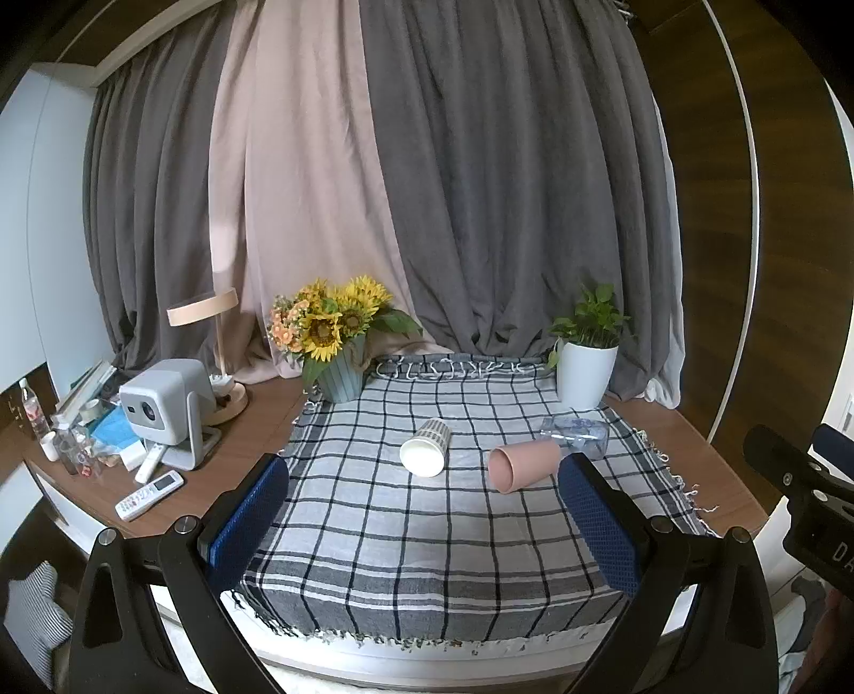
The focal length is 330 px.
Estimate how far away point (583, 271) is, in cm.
67.9
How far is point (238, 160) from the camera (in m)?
0.612
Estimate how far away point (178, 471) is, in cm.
49.1
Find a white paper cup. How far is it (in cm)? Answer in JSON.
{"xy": [426, 447], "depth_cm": 49.7}
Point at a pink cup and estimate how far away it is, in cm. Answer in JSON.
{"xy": [524, 466], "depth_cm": 44.7}
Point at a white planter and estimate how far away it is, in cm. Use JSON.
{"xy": [585, 374], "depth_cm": 63.2}
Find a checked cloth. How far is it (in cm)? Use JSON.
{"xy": [427, 539], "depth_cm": 39.7}
